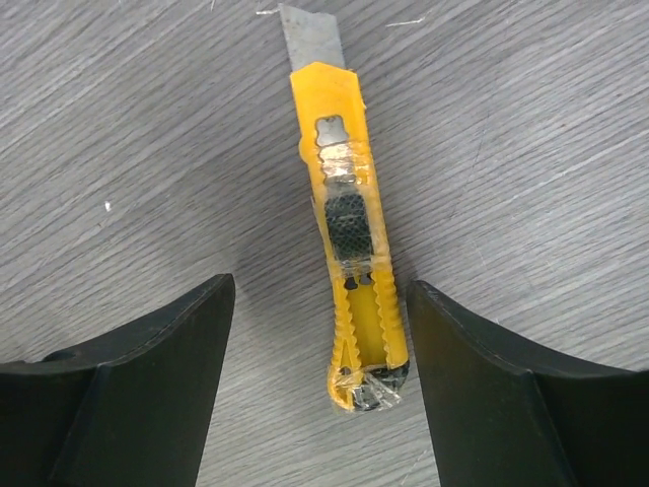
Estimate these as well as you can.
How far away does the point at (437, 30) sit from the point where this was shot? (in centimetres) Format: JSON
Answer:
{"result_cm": 13.2}
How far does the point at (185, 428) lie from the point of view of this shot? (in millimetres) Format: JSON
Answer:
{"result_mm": 105}
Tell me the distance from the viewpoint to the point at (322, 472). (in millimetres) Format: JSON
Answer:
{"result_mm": 174}
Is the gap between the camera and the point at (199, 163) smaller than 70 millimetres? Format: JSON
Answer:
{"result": false}
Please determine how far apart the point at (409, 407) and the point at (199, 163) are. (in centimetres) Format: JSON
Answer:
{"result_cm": 12.8}
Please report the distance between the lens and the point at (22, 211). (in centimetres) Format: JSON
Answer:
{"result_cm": 16.3}
